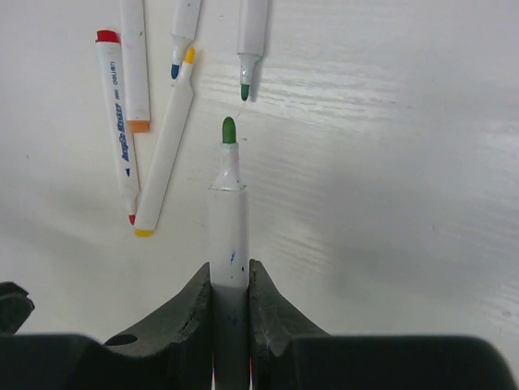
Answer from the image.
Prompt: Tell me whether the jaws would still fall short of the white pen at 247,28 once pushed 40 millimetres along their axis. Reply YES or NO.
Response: YES

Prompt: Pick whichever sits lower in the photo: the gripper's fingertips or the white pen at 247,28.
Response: the gripper's fingertips

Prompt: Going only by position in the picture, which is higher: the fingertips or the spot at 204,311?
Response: the fingertips

